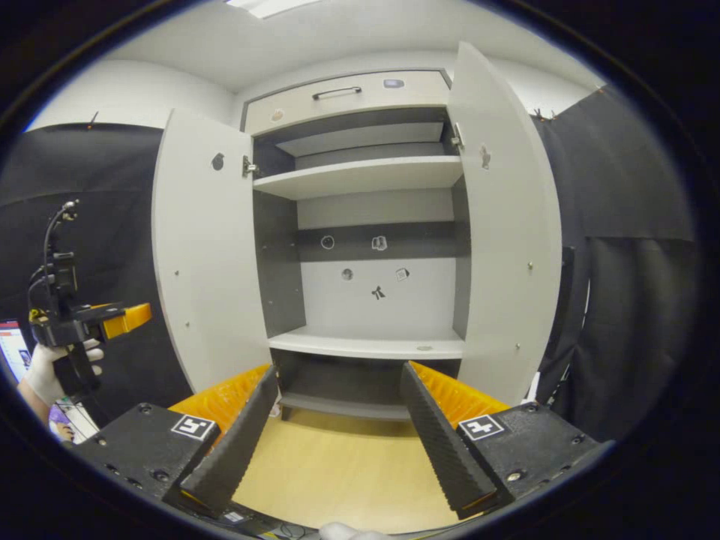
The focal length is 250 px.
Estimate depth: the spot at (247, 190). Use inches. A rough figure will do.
19 inches
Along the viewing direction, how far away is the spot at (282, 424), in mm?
607 millimeters
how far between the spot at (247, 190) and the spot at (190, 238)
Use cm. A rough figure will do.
20 centimeters
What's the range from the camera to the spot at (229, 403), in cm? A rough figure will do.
8 centimeters
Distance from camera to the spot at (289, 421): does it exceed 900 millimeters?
No
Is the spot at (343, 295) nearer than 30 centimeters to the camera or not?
No
